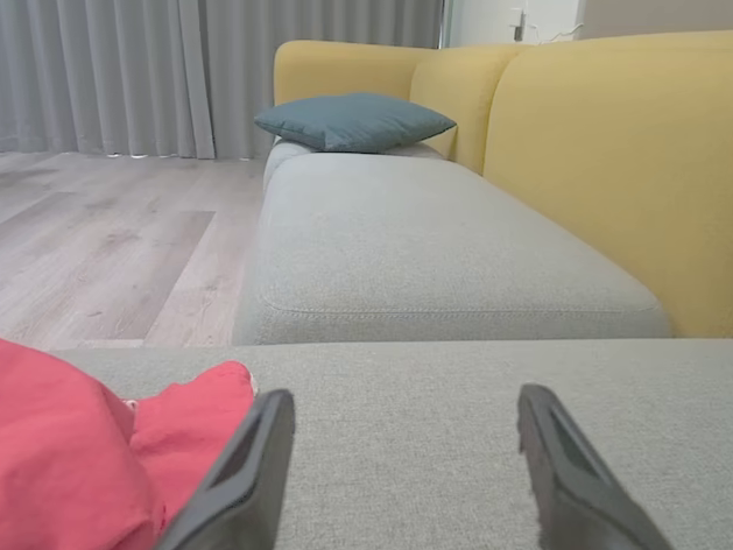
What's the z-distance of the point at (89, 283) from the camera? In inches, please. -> 63.7 inches.
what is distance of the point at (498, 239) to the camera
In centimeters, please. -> 83.5 centimeters.
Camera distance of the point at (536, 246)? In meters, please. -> 0.832 meters.
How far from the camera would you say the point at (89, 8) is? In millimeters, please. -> 3415 millimeters.
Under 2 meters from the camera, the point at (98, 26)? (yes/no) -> No.
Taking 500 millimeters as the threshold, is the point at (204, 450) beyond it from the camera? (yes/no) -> No.
